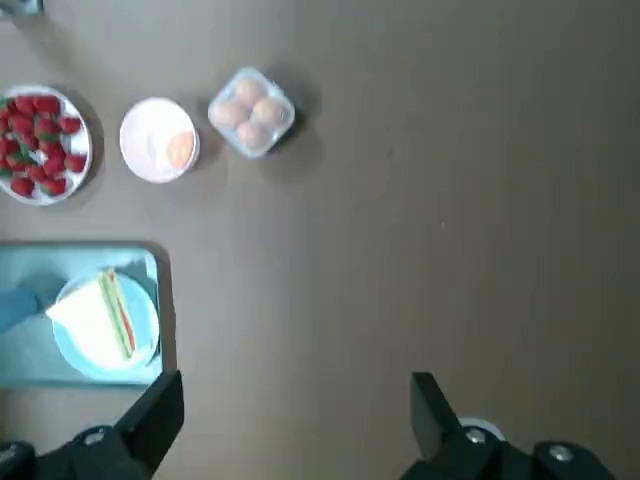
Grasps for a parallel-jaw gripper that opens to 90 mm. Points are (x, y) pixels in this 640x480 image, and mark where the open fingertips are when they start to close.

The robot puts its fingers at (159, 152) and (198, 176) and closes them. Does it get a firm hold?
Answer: Yes

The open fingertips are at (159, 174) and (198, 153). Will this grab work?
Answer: No

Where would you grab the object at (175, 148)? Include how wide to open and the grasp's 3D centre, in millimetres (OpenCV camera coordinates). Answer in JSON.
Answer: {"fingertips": [[158, 150], [210, 139]], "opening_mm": 86, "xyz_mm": [-214, -151, 602]}

